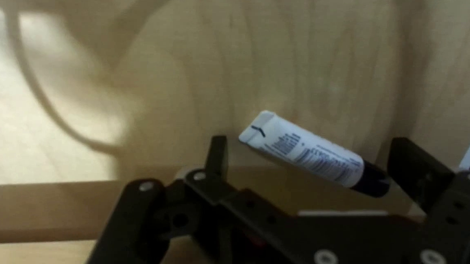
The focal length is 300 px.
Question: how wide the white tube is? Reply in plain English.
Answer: Just about 0.7 inches.

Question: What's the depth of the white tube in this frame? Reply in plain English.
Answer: Around 5.6 inches.

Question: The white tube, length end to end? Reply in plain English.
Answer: That's around 2.4 inches.

